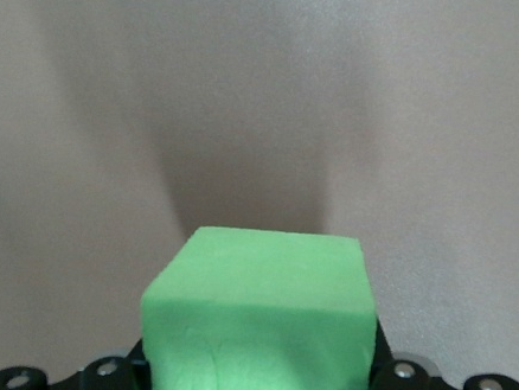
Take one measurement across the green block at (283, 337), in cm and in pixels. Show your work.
Physical size ≈ 5.9 cm
Edge pixels: (143, 337), (373, 337)
Size in pixels = 373 - 143 = 230 px
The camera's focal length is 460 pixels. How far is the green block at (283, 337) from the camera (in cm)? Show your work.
Distance from the camera = focal length * physical size / size in pixels = 460 * 5.9 / 230 = 11.8 cm
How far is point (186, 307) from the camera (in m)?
0.12
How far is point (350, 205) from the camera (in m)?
0.21
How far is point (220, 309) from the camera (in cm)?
11.5
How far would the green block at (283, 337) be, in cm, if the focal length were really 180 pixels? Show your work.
Distance from the camera = focal length * physical size / size in pixels = 180 * 5.9 / 230 = 4.6 cm
